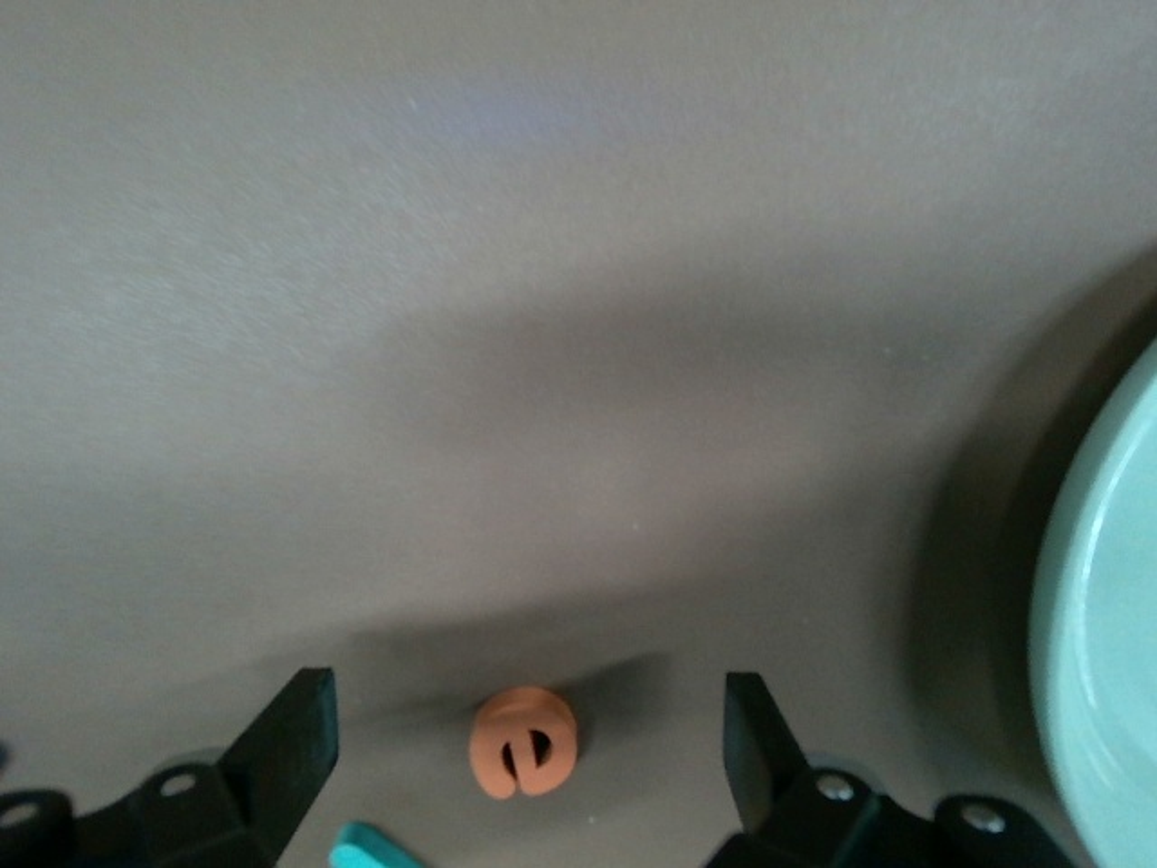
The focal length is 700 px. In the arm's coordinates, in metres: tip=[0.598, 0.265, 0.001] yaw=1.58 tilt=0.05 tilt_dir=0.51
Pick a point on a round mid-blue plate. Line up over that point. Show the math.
Round mid-blue plate: at (1094, 595)
Spot straight below the gripper: (537, 685)
Offset right in the image ≈ 0.131 m
Offset up in the image ≈ 0.022 m
Image right, in the arm's axes = (cos(yaw), sin(yaw)) = (cos(1.58), sin(1.58)) = (-0.009, 1.000)
Image up, in the arm's axes = (-sin(yaw), cos(yaw)) = (-1.000, -0.009)
Move = offset right × image right + offset up × image up = 0.131 × (-0.009, 1.000) + 0.022 × (-1.000, -0.009) = (-0.023, 0.131) m
New position = tip + move = (0.598, 0.265) + (-0.023, 0.131) = (0.575, 0.396) m
Distance to move = √((-0.023)² + 0.131²) = 0.133 m
Lined up to begin with (within 0.02 m)? 0.133 ≥ 0.02, so no
